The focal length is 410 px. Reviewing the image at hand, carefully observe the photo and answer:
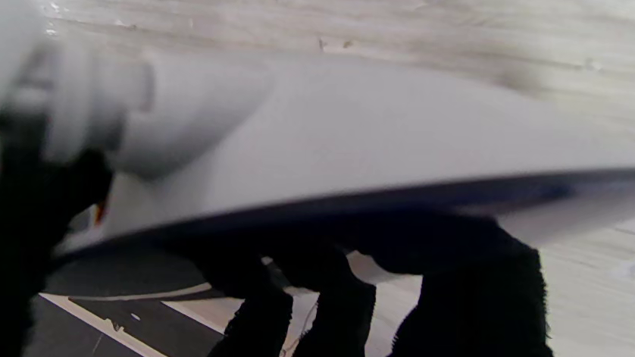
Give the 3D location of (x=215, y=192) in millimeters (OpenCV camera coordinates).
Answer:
(-18, 2, 73)

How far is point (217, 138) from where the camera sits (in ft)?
0.240

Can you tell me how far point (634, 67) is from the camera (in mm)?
103

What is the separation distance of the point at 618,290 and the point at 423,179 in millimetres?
137

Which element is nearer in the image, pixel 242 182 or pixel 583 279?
pixel 242 182

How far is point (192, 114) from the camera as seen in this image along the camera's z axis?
70 mm

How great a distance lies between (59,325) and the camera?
0.466 metres

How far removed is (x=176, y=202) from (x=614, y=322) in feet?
0.636

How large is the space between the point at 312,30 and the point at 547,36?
0.188 feet

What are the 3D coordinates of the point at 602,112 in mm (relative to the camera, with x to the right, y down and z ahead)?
(70, -16, 114)

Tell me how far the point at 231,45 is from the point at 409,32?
56mm

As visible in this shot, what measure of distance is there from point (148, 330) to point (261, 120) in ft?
1.452

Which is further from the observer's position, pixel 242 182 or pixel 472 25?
pixel 472 25

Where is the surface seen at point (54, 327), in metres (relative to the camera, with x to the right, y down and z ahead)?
(-0.323, 0.184, 0.464)

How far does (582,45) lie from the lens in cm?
10.3

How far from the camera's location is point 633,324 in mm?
184

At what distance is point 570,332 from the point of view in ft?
0.677

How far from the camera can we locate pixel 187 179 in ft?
0.240

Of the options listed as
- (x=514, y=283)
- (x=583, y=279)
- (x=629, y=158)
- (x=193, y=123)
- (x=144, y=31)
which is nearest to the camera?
(x=193, y=123)

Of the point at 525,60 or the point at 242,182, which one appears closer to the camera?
the point at 242,182

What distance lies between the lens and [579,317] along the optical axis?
19.3cm

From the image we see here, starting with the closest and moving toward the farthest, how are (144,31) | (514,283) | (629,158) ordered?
(514,283) → (629,158) → (144,31)
